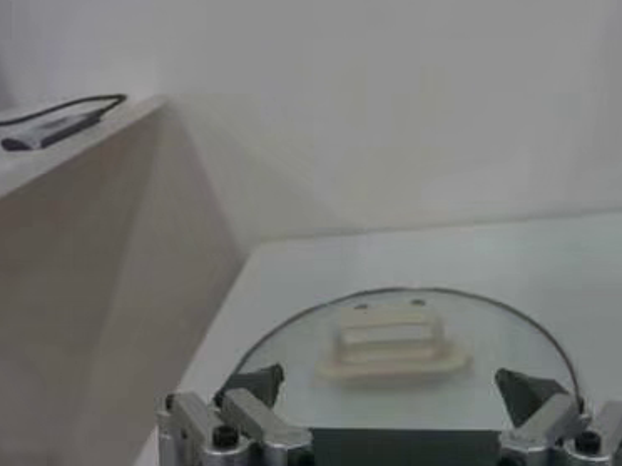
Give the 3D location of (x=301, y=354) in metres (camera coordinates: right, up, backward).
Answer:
(-0.007, -0.108, -0.488)

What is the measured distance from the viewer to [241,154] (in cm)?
68.6

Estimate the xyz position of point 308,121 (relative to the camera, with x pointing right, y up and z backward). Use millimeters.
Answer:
(-1, 131, -653)

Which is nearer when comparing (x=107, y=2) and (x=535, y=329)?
(x=535, y=329)

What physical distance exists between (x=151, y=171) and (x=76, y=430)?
1.612 feet

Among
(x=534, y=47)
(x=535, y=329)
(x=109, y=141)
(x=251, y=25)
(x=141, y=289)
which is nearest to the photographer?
(x=535, y=329)

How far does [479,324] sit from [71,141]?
1.272 feet

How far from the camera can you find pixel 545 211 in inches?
24.99

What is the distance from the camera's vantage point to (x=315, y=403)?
1.417 feet

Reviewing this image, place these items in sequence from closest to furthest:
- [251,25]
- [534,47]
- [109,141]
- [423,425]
[423,425] < [534,47] < [251,25] < [109,141]

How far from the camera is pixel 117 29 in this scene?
65.4cm

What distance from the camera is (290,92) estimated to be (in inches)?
25.33

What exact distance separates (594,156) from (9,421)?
97.9 centimetres

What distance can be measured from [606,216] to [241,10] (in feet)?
1.549

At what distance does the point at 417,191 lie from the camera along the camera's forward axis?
659mm

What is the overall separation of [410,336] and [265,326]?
0.600 ft

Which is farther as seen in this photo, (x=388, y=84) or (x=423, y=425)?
(x=388, y=84)

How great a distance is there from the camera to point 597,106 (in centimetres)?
57.9

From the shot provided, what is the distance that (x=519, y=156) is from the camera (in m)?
0.618

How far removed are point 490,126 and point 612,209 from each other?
0.589 ft

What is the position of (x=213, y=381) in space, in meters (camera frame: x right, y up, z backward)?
(-0.083, -0.128, -0.484)

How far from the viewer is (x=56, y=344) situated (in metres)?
0.864
